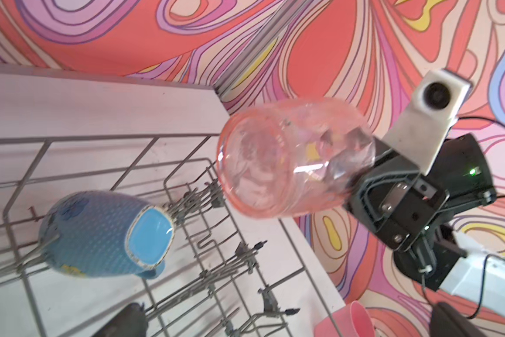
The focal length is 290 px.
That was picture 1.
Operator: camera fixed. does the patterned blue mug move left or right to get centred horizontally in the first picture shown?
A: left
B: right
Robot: B: right
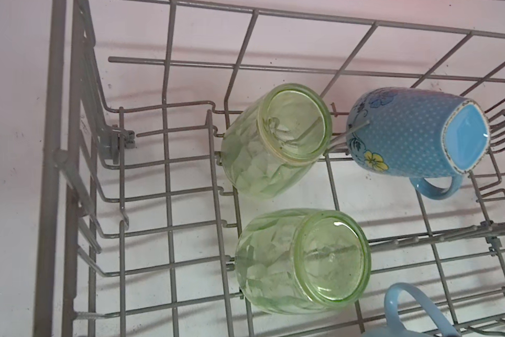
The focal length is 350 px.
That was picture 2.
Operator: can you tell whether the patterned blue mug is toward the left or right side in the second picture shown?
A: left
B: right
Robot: B: right
